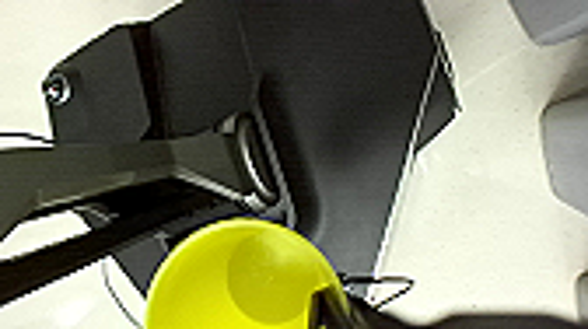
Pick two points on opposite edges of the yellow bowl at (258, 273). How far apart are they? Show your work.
Actual size ≈ 8.4 cm
Opposite edges: (155, 273), (334, 273)
Size in the image = 334 − 155 = 179 px
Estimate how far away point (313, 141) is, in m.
0.411
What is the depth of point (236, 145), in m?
0.351
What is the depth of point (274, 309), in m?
0.179
